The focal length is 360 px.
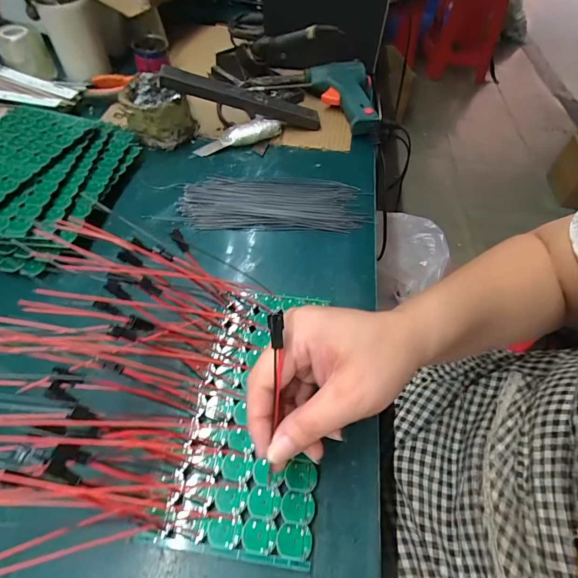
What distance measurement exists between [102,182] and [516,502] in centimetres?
49.5

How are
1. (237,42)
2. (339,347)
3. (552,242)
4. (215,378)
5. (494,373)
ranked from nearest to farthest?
1. (339,347)
2. (215,378)
3. (552,242)
4. (494,373)
5. (237,42)

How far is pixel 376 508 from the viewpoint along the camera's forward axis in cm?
24.7

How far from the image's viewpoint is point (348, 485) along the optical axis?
254 millimetres

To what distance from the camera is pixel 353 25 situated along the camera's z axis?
703mm

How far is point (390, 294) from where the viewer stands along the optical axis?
0.767 meters

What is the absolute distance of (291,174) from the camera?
0.462 m

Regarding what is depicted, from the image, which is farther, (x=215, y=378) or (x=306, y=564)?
(x=215, y=378)

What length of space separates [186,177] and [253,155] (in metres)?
0.096

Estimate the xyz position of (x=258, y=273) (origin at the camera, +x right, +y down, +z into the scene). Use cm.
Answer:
(-3.1, -1.6, 36.6)

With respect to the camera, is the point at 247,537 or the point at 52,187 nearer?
the point at 247,537

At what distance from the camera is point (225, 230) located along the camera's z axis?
0.404 meters

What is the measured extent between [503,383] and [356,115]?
0.369 m

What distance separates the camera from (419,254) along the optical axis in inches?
29.82

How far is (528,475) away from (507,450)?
0.022 metres

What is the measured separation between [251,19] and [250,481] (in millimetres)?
749

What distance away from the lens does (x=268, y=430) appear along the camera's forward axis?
8.11 inches

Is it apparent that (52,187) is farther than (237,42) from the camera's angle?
No

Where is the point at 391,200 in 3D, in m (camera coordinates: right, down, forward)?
(0.233, -0.201, 0.826)

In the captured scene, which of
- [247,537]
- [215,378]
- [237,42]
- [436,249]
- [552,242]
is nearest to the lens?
[247,537]

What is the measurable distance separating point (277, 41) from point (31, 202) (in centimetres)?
39.5

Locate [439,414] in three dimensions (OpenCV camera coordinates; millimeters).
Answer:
(152, 127, 369)

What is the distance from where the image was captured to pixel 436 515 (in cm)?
31.9
